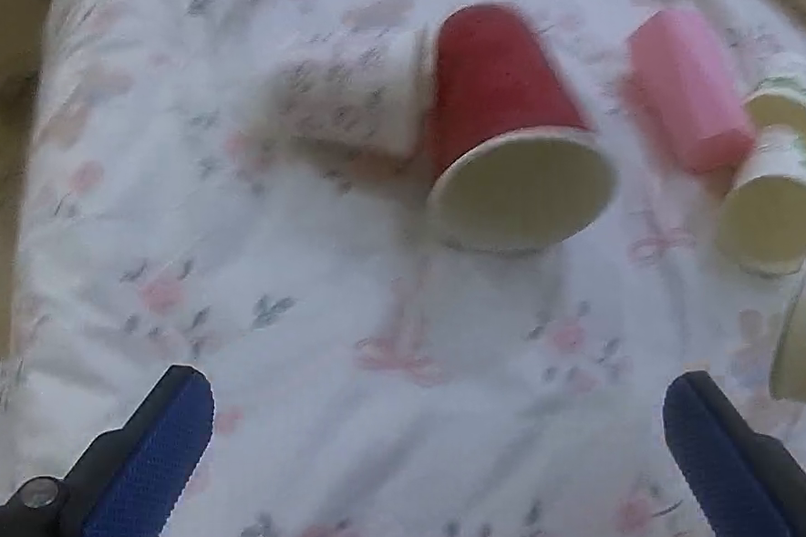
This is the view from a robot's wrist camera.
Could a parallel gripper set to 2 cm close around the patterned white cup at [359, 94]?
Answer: nope
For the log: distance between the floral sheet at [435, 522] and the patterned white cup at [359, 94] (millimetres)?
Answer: ~195 mm
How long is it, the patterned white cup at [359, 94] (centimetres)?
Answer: close to 8.0 cm
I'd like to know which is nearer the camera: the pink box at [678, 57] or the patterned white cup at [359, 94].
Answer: The patterned white cup.
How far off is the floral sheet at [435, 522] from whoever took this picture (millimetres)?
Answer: It's about 212 mm away.
